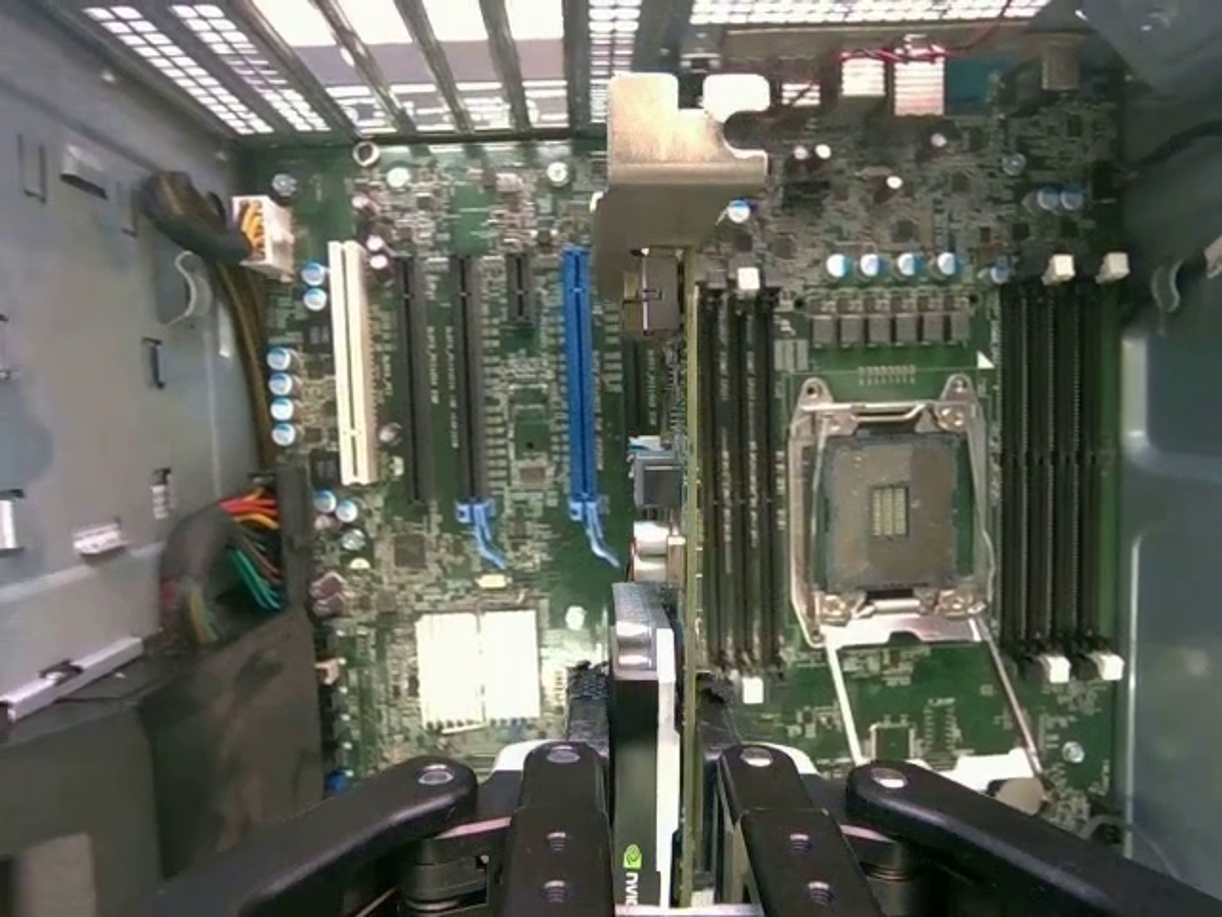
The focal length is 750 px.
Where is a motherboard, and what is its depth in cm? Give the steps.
Position in the image: (902, 362)
Opposite edges: (315, 483), (1114, 439)
Size in pixels = sqrt((1114 - 315)^2 + (483 - 439)^2) = 800 px
Physical size: about 30.4 cm
Distance = focal length * physical size / size in pixels = 750 * 30.4 / 800 = 28.5 cm
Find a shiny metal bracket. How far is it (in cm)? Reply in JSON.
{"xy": [701, 167], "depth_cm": 11.2}
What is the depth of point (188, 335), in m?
0.238
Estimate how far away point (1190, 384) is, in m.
0.258
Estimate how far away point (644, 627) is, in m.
0.138
